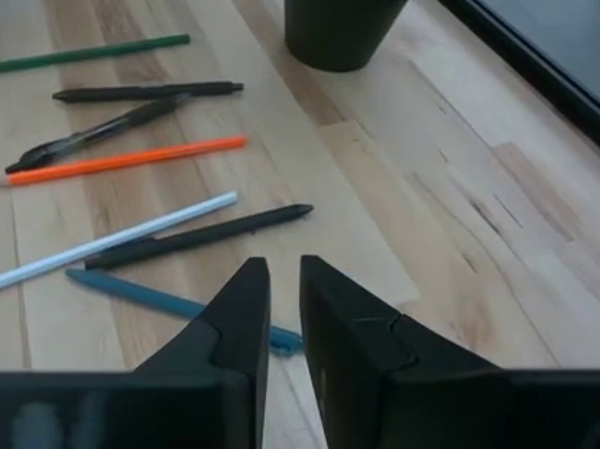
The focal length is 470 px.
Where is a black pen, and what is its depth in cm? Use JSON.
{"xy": [148, 247], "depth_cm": 27.8}
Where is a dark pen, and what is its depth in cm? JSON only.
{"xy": [58, 147], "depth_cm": 31.8}
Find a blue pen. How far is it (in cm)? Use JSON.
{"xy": [286, 345], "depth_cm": 25.2}
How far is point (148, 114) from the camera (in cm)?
34.8
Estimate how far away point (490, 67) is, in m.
0.444
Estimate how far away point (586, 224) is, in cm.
33.4
